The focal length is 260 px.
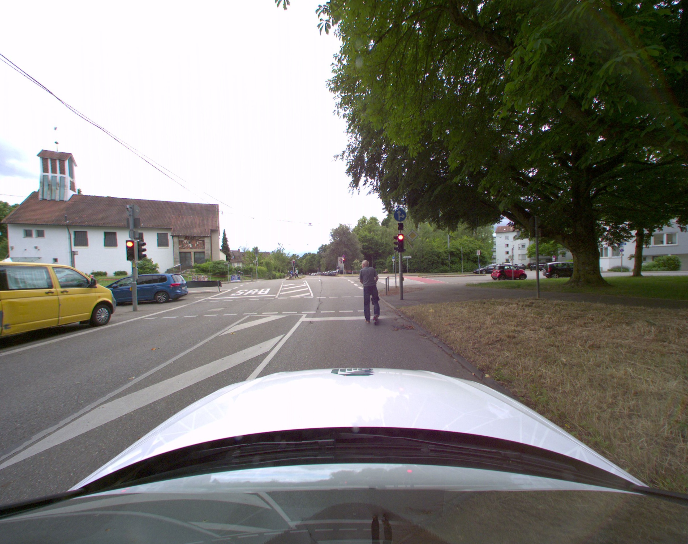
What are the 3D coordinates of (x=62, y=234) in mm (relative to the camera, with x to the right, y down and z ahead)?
(-40932, -5066, 36769)

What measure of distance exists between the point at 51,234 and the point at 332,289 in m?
44.8

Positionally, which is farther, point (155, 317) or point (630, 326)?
point (155, 317)

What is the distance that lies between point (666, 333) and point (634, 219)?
13.7 metres

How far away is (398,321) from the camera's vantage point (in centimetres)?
750

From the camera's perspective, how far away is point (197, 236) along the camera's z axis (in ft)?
138

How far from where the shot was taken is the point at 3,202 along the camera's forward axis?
183ft

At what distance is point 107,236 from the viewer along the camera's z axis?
39.2 metres

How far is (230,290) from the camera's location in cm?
2073

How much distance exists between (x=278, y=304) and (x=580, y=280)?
13888 millimetres

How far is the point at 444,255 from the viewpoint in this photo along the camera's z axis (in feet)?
138

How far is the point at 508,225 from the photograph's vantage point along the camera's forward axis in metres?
13.5

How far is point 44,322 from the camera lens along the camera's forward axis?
637 cm

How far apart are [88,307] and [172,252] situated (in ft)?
136

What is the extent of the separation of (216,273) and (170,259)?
12.4 m

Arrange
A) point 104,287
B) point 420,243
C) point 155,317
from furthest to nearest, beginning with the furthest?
point 420,243, point 155,317, point 104,287

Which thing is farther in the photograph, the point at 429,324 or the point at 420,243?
the point at 420,243

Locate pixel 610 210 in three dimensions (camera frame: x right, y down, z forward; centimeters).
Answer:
(1365, -308, 1343)

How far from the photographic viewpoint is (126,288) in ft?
44.4

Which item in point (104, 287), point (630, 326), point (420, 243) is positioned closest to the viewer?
point (630, 326)

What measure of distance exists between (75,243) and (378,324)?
167 feet

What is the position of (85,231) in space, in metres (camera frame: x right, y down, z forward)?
(-38.73, -5.63, 37.92)

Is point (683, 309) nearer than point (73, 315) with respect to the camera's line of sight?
Yes
